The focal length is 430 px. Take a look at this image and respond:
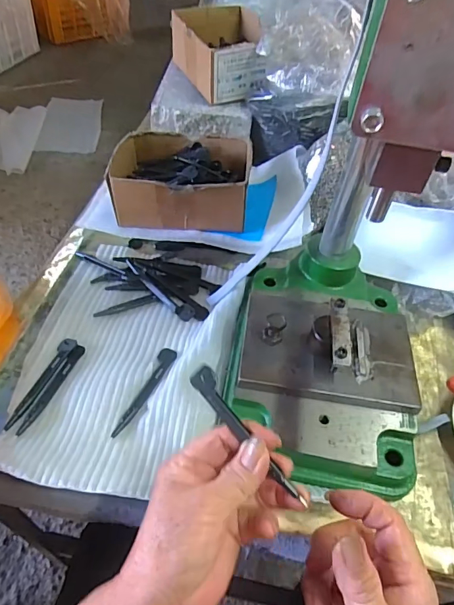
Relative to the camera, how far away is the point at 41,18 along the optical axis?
1877mm

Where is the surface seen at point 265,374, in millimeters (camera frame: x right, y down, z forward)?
(32, 59, 356)

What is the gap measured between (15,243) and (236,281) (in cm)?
97.1

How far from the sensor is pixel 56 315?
0.435 m

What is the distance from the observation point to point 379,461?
342 millimetres

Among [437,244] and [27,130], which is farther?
[27,130]

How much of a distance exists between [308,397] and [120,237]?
299 millimetres

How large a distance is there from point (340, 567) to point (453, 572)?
0.139 meters

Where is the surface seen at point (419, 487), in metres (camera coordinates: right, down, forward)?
(0.158, 0.152, 0.355)

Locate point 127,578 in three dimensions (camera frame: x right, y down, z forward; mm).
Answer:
(-53, 147, 230)

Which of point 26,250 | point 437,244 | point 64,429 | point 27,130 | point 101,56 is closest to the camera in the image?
point 64,429

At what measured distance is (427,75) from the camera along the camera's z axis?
0.199m

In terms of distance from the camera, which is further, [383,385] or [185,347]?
[185,347]

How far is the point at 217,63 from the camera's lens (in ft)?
1.797

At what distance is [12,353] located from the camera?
407 millimetres

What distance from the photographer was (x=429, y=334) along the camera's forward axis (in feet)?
1.518

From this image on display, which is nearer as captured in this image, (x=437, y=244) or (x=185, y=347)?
(x=185, y=347)

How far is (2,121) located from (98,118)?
1.113 ft

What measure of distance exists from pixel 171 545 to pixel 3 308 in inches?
11.84

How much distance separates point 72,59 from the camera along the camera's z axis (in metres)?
1.922

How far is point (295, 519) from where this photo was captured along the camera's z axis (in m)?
0.323

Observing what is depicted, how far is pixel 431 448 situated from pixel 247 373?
179 mm

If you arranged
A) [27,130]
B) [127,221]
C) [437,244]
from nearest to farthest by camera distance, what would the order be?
[437,244] < [127,221] < [27,130]
